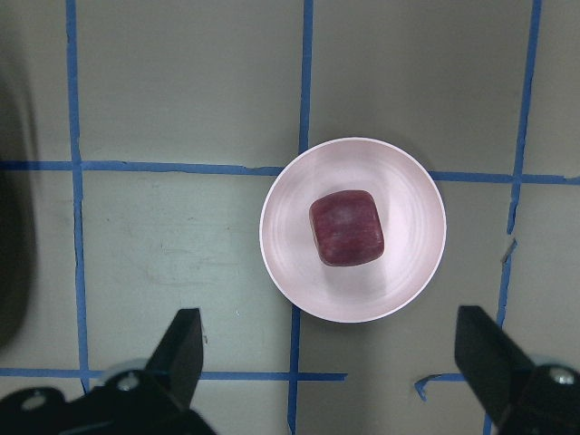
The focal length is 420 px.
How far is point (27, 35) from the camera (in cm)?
42.0
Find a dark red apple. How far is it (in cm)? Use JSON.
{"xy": [345, 222], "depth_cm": 38.2}
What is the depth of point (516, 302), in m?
0.489
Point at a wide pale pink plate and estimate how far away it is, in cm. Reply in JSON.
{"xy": [365, 292], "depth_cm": 46.9}
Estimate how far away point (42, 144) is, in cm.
43.7
